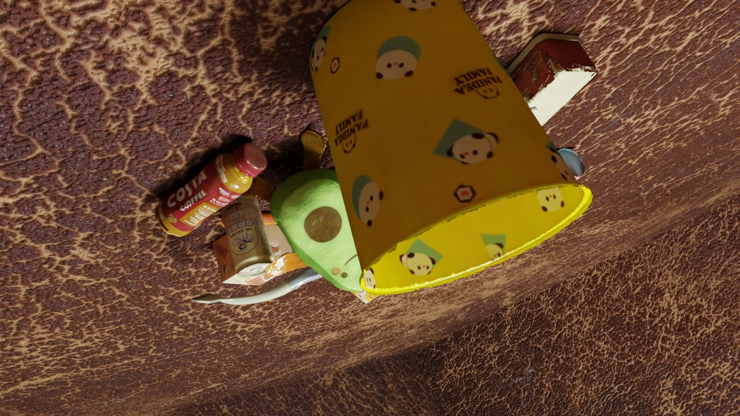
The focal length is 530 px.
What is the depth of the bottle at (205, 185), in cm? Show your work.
Endpoints: (161, 228), (262, 151)
True size ≈ 16.7 cm
Size in pixels = √((262 - 161)² + (228 - 151)²) = 127 px
Depth = focal length · true size / size in pixels = 530 · 16.7 / 127 = 69.7 cm
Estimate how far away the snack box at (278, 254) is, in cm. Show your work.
Endpoints: (218, 266), (291, 248)
True size ≈ 13.2 cm
Size in pixels = √((291 - 218)² + (266 - 248)²) = 75 px
Depth = focal length · true size / size in pixels = 530 · 13.2 / 75 = 93.3 cm
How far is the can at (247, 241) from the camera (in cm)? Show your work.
Endpoints: (238, 197), (257, 275)
True size ≈ 12.0 cm
Size in pixels = √((257 - 238)² + (275 - 197)²) = 80 px
Depth = focal length · true size / size in pixels = 530 · 12.0 / 80 = 79.5 cm
